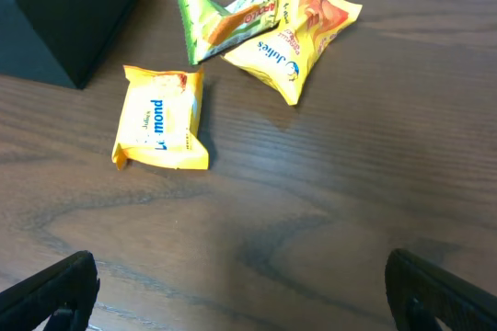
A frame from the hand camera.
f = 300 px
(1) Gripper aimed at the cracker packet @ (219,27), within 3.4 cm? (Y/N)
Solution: N
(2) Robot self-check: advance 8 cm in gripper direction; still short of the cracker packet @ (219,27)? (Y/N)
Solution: Y
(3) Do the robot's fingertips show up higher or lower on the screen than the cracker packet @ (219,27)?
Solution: lower
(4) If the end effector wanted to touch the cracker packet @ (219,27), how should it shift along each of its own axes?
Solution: 1.4 cm left, 7.2 cm up, 17.9 cm forward
